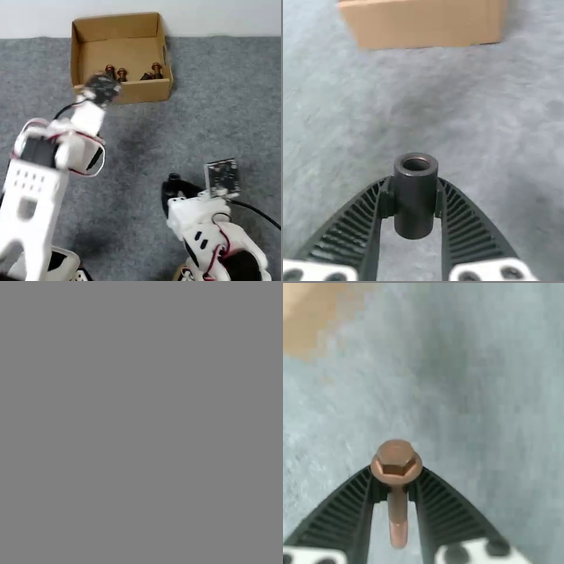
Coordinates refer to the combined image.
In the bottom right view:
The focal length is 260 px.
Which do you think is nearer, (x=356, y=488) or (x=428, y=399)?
(x=356, y=488)

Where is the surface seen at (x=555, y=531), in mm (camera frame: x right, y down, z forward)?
(116, 94, 239)

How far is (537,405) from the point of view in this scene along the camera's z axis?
0.807ft

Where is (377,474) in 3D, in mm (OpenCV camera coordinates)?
(-19, 21, 107)

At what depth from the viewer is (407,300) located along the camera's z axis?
259 mm

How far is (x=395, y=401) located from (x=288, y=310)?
0.385 ft

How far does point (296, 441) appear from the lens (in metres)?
0.270

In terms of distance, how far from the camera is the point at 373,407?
26.2cm

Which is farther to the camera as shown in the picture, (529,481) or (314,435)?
(314,435)

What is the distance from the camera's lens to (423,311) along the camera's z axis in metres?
0.258

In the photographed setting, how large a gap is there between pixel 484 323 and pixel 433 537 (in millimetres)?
220

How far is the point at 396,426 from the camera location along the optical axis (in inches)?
10.19

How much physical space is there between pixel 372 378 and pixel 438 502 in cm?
19.2

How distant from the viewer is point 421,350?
0.258 m

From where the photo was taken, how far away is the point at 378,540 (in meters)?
0.254

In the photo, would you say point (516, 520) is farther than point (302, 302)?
Yes

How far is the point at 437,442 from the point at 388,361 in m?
0.094
